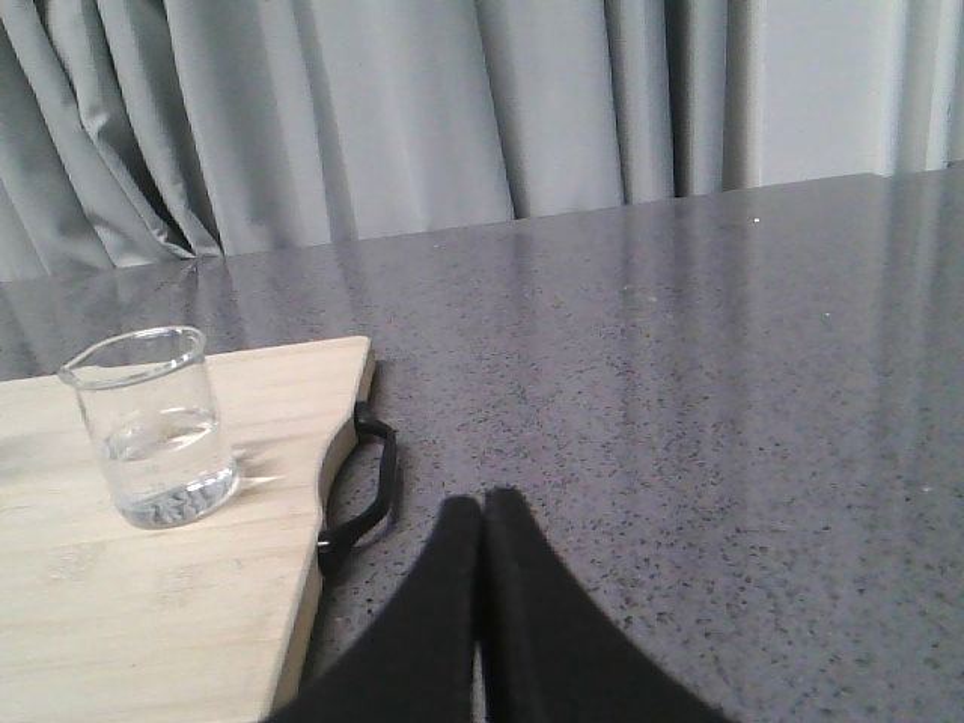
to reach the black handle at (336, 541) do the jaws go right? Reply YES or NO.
NO.
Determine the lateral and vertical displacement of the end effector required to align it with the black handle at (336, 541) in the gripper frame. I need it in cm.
Left: 5.1 centimeters; down: 8.3 centimeters.
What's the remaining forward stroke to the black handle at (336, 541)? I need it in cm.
11.9 centimeters.
